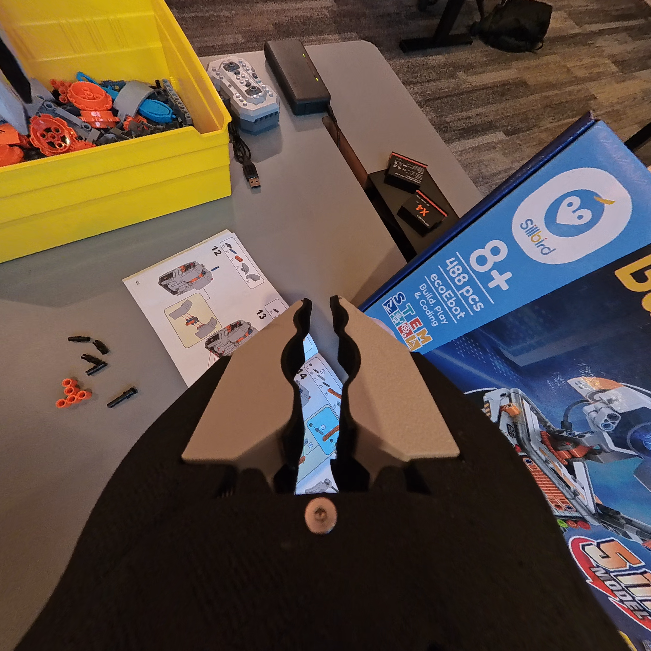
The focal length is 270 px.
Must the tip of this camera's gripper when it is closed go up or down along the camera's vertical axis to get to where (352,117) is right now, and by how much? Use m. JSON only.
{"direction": "up", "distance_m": 0.308}

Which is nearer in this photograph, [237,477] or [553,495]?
[237,477]

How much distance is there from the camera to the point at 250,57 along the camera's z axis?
1.388 feet

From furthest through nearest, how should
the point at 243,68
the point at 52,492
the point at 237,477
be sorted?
1. the point at 243,68
2. the point at 52,492
3. the point at 237,477

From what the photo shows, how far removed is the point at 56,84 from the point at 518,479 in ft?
1.714

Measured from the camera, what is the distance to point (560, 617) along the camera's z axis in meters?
0.039

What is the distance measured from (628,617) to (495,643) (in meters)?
0.246

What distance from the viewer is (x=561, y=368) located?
0.159m

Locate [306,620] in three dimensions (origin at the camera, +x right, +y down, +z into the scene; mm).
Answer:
(-3, 42, 39)

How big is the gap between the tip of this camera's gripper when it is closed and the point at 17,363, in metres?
0.301

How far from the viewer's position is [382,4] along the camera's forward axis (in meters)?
1.810

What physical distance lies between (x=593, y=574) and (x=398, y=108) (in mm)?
581

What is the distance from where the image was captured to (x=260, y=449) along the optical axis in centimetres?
6.6

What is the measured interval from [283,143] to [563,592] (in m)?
0.462

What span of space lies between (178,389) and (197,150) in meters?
0.231

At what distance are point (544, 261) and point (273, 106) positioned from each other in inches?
14.94

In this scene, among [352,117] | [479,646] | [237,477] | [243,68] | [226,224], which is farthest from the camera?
[352,117]

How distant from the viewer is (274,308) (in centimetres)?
29.8

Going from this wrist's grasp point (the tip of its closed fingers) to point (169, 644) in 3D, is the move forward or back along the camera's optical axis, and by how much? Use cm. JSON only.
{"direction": "back", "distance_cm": 11.6}

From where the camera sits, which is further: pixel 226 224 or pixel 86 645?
pixel 226 224

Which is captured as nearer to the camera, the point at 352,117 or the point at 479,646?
the point at 479,646

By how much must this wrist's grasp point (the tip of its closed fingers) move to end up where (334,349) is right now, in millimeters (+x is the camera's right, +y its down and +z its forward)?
(11, 40, 153)

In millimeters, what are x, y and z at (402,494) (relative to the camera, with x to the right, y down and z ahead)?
(15, 33, 53)

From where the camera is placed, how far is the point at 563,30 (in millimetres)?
2130

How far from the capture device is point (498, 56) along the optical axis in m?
1.867

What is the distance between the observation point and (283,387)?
0.271ft

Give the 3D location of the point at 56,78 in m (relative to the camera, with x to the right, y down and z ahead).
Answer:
(-0.306, -0.280, 0.310)
